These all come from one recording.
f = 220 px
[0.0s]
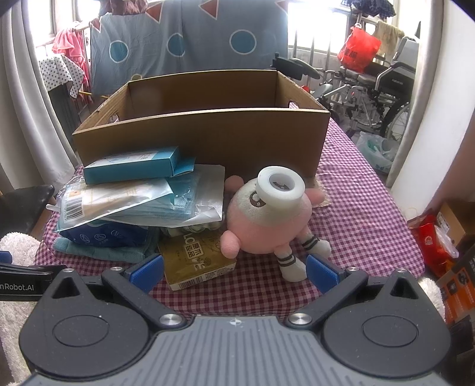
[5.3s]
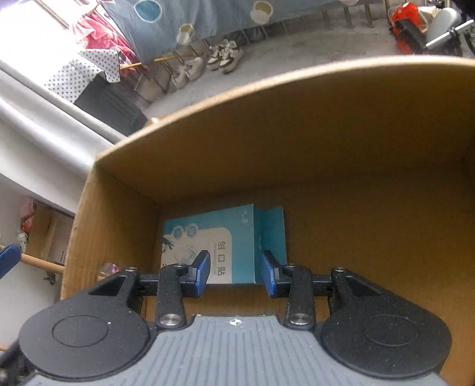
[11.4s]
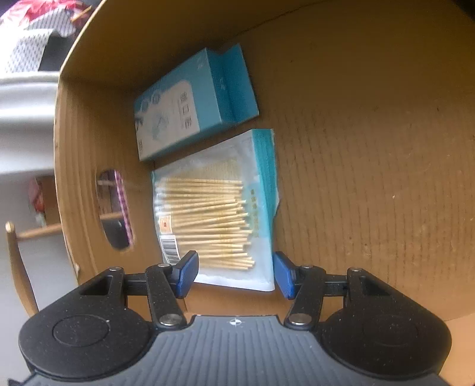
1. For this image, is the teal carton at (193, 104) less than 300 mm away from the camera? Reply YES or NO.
YES
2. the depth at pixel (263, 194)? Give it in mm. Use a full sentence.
The z-distance from the camera to pixel (263, 194) is 145 mm.
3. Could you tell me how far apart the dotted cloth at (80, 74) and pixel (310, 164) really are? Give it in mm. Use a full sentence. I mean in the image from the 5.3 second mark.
The distance of the dotted cloth at (80, 74) from pixel (310, 164) is about 1314 mm.
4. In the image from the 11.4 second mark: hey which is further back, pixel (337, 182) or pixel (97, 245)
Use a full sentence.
Looking at pixel (337, 182) and pixel (97, 245), the one further back is pixel (97, 245).
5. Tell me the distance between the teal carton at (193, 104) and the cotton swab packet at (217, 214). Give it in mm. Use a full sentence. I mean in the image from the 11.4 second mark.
Measured in 3D, the distance from the teal carton at (193, 104) to the cotton swab packet at (217, 214) is 86 mm.
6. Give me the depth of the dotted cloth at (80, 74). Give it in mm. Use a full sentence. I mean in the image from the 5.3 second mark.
The dotted cloth at (80, 74) sits 828 mm from the camera.
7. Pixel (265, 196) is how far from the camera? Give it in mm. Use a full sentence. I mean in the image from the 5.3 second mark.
The camera is separated from pixel (265, 196) by 213 mm.
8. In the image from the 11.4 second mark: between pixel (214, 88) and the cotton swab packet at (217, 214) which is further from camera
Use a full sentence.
Of pixel (214, 88) and the cotton swab packet at (217, 214), the more remote from the camera is the cotton swab packet at (217, 214).
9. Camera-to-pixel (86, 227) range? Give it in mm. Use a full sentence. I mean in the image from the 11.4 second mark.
Pixel (86, 227) lies at roughly 164 mm from the camera.
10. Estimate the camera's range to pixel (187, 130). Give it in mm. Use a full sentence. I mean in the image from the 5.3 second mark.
Measured from the camera, pixel (187, 130) is 148 mm away.
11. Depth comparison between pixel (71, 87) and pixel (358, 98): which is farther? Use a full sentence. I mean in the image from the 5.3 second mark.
Of pixel (71, 87) and pixel (358, 98), the more distant from the viewpoint is pixel (71, 87).
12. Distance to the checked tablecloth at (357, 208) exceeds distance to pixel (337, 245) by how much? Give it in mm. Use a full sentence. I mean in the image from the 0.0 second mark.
How much farther the checked tablecloth at (357, 208) is than pixel (337, 245) from the camera: 49 mm.
